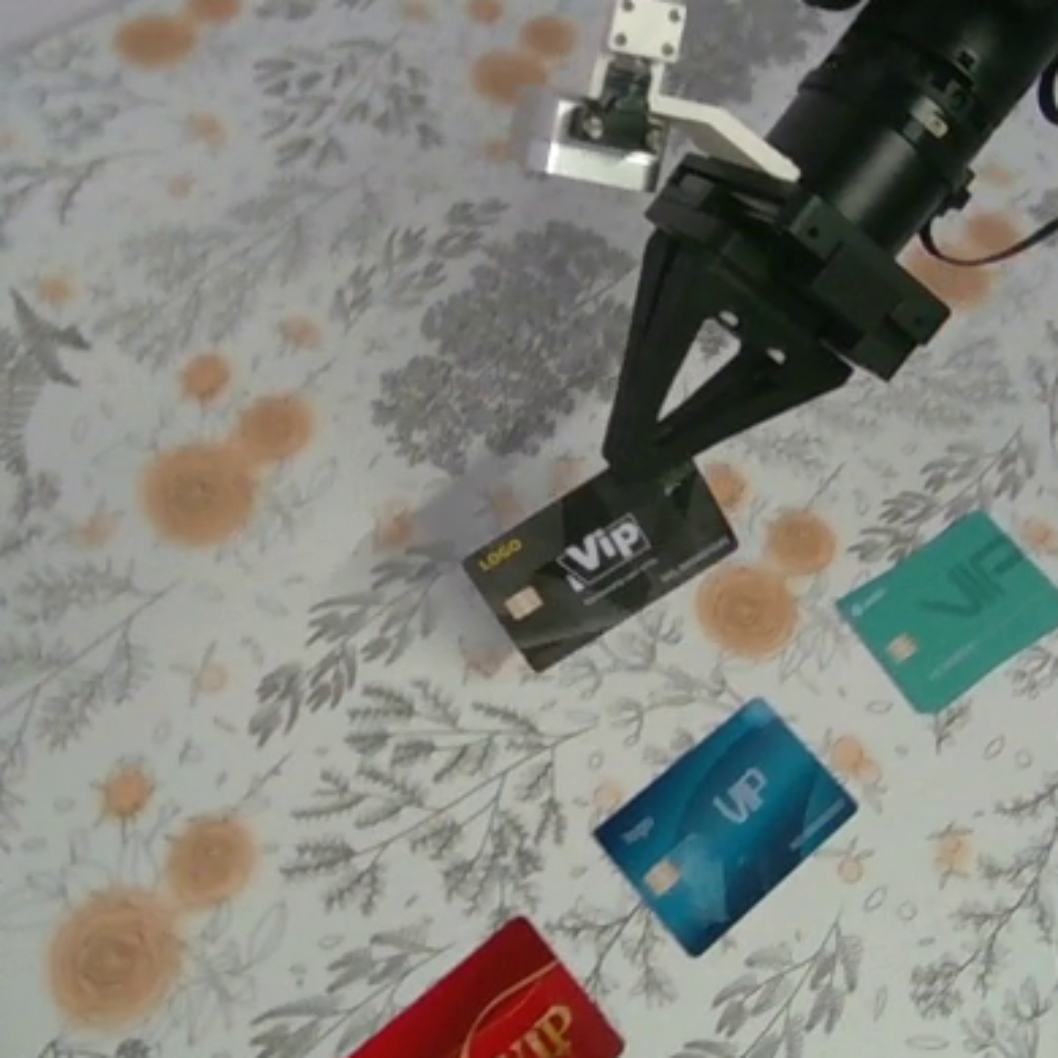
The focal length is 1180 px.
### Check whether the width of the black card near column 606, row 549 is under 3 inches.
Yes.

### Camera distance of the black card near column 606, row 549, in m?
0.402

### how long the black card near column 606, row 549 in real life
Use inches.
3.3

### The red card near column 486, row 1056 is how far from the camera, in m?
0.372

